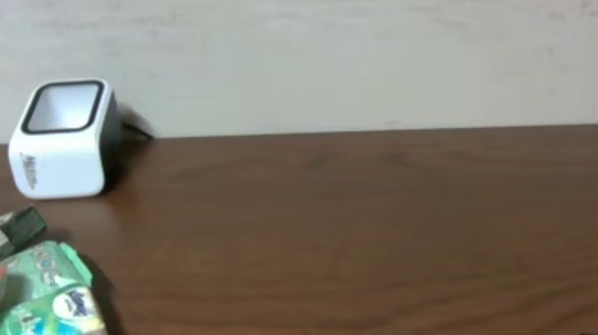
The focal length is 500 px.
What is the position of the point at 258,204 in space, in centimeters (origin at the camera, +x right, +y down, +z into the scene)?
(-3.8, 3.6, 46.8)

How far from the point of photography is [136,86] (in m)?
0.593

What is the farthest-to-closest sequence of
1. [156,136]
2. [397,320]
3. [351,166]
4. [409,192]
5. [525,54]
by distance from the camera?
[156,136] > [525,54] > [351,166] > [409,192] > [397,320]

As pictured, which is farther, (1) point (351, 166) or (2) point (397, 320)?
(1) point (351, 166)

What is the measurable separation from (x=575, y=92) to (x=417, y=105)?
0.189m

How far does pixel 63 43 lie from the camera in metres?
0.572

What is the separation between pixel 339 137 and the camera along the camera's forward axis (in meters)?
0.597

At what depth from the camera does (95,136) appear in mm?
478

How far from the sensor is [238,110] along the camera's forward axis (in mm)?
605

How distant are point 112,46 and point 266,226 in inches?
11.66

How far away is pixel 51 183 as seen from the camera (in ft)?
1.590

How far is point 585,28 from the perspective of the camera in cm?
55.9

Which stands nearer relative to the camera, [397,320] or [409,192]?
[397,320]

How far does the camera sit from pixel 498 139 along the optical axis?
22.40 inches

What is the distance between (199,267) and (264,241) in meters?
0.059

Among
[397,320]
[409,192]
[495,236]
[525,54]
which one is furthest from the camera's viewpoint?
[525,54]

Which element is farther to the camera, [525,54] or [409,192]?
[525,54]

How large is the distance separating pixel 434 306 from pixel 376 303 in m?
0.040

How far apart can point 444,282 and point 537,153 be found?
258 millimetres

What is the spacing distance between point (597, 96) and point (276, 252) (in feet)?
1.474

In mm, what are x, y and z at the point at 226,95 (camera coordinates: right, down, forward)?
(-85, -85, 597)

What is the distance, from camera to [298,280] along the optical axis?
1.197 feet

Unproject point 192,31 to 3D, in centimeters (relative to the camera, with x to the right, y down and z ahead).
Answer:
(-11.7, -15.0, 56.5)
